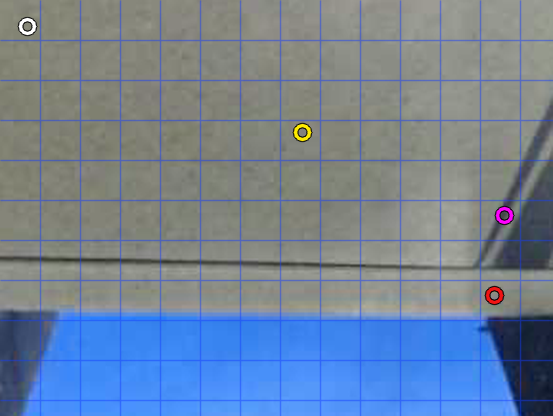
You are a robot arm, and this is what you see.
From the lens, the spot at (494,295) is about 12.3 centimeters away.
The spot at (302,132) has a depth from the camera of 11.9 centimeters.
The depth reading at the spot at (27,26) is 11.6 centimeters.
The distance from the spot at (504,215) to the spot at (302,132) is 2.2 centimeters.
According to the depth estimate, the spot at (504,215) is 12.1 centimeters from the camera.
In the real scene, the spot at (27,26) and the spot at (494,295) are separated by 5.3 centimeters, point to point.
